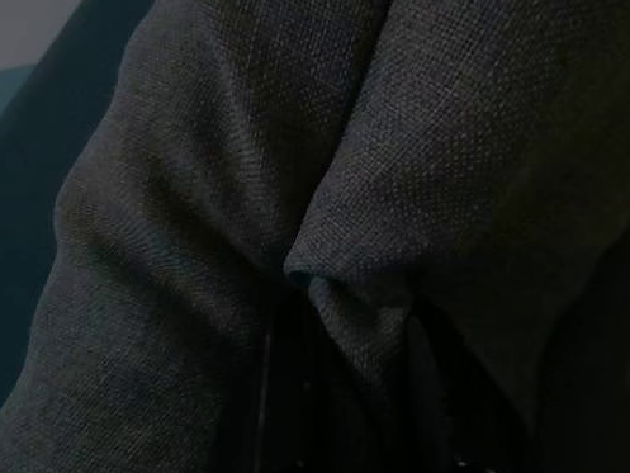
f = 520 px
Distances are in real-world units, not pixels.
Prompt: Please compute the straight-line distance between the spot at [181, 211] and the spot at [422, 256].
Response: ~4.4 centimetres

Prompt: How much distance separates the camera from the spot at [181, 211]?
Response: ~9.5 centimetres

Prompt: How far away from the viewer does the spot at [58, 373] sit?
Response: ~9.1 centimetres

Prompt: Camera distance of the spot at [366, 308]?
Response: ~8.6 centimetres

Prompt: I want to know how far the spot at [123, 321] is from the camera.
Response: ~9.3 centimetres

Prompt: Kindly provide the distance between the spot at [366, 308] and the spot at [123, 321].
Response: ~4.4 centimetres

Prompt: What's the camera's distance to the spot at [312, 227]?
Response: ~8.5 centimetres

